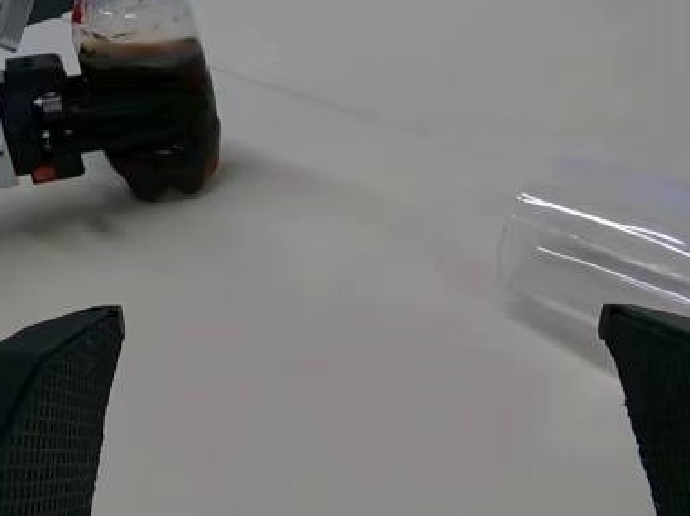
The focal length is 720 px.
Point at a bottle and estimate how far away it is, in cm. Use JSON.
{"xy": [136, 33], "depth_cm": 37.2}
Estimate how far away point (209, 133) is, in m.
0.400
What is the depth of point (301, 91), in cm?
51.7
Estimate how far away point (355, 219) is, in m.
0.377
